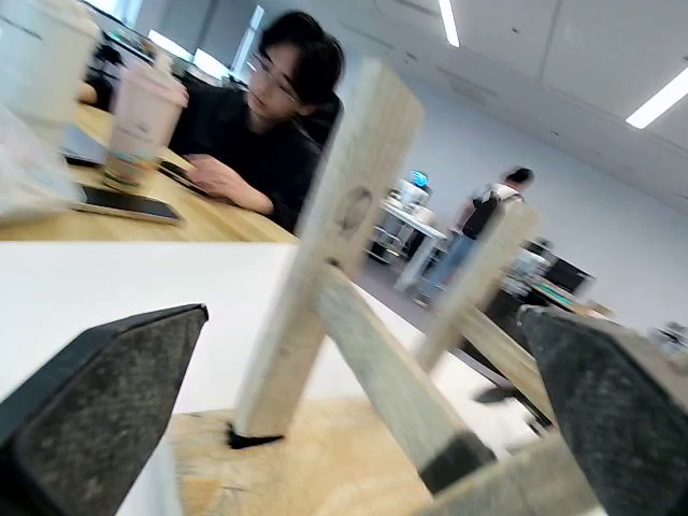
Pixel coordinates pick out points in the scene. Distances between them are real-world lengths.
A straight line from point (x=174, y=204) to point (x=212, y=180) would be 6.5 inches long.
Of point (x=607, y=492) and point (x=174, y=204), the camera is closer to point (x=607, y=492).
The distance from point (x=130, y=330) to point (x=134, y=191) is 22.2 inches.
